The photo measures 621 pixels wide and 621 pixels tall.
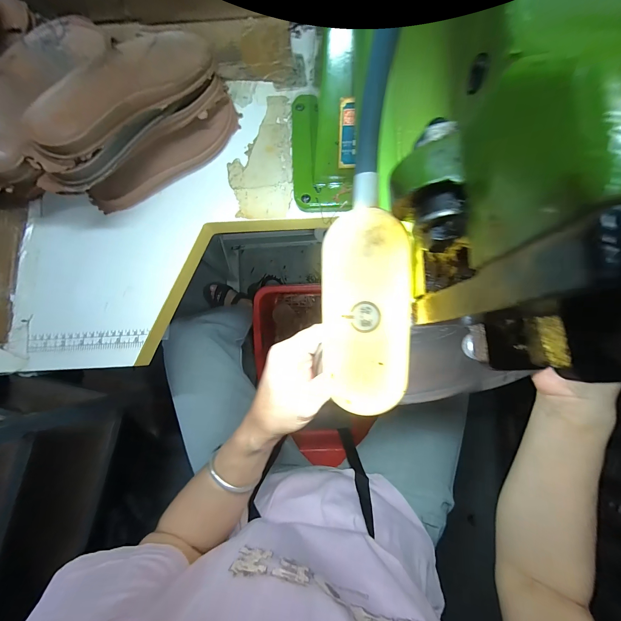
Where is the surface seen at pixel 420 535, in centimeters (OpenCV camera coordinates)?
(16.0, 32.8, 39.7)

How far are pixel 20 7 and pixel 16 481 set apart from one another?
0.74 m

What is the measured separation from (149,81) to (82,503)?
0.89m

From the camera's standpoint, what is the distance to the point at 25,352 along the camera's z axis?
37.3cm

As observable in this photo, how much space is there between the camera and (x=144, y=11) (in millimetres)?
441

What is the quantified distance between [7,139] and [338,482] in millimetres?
639

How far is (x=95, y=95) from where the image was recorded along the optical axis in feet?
1.13

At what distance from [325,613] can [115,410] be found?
0.70m

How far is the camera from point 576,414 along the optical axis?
250 mm

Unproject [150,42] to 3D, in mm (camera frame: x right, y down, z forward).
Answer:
(-217, -364, 370)

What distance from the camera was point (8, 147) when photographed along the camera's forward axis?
0.34 meters

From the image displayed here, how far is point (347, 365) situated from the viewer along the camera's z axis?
11.0cm

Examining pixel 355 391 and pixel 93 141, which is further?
pixel 93 141

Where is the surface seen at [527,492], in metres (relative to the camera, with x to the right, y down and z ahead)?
(0.228, 0.191, 0.286)

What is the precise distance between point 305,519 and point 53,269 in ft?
1.62

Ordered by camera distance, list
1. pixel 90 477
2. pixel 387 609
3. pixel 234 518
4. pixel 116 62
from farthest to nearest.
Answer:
pixel 90 477
pixel 116 62
pixel 234 518
pixel 387 609

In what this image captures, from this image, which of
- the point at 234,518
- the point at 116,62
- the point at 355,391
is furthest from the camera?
the point at 116,62

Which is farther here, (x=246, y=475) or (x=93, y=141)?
(x=93, y=141)

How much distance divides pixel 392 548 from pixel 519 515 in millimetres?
160

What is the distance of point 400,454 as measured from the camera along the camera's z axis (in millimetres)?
482

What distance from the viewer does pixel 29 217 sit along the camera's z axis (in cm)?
39.7

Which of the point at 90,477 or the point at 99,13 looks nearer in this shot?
the point at 99,13

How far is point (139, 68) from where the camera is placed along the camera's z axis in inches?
14.40
